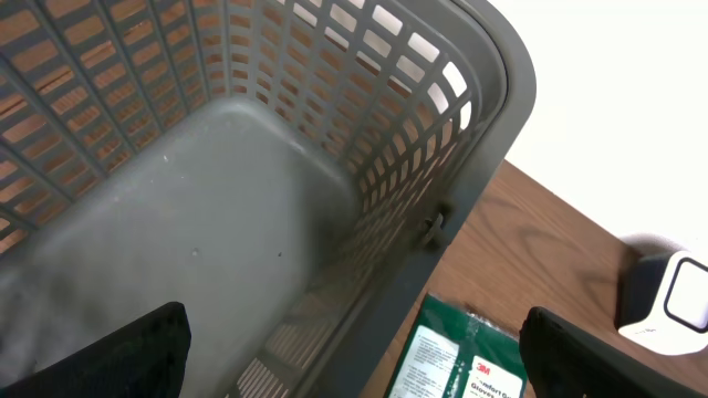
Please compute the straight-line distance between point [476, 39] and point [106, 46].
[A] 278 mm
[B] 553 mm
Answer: A
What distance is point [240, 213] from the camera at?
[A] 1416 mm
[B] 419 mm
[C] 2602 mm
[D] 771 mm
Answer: B
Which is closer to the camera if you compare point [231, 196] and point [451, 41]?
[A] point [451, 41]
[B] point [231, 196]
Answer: A
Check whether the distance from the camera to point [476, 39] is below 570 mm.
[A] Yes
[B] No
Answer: A
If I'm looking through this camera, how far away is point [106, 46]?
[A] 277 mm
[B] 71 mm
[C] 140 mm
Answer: A
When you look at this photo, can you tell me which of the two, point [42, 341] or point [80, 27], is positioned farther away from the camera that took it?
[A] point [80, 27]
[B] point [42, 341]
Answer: B
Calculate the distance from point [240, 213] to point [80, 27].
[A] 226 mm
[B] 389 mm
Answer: A
